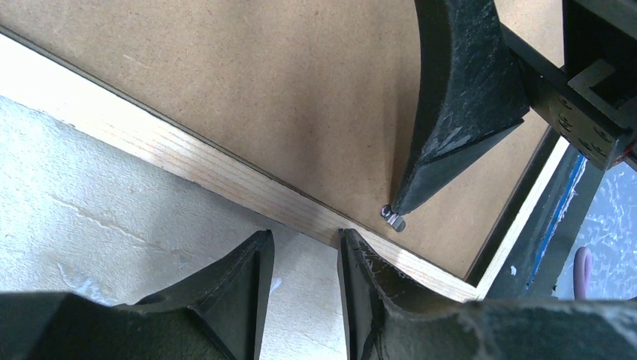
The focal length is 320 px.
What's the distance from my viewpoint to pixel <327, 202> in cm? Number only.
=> 15.4
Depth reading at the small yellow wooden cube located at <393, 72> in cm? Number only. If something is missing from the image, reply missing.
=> missing
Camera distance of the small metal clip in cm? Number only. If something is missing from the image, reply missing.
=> 17.6
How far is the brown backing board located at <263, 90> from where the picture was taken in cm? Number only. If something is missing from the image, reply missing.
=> 12.7
